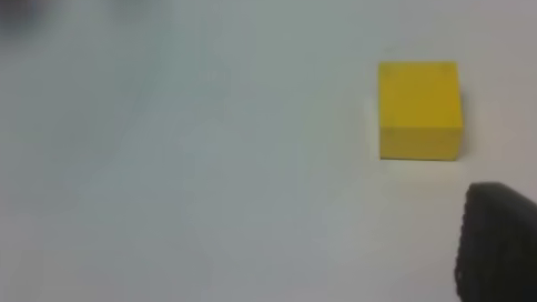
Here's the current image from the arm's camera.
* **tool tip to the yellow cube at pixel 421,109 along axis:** 20cm.
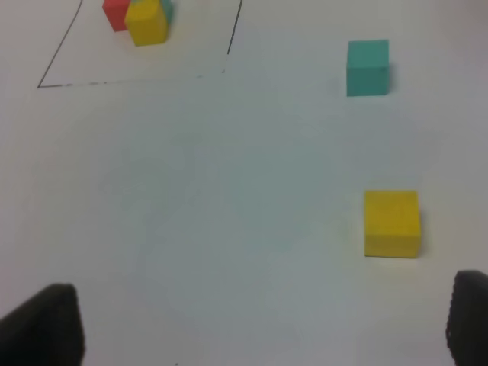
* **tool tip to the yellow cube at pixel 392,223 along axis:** 20cm.
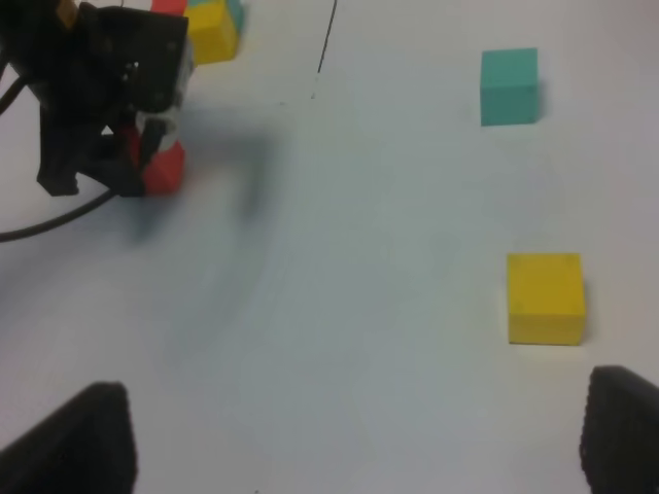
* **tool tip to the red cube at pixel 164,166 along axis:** 35cm.
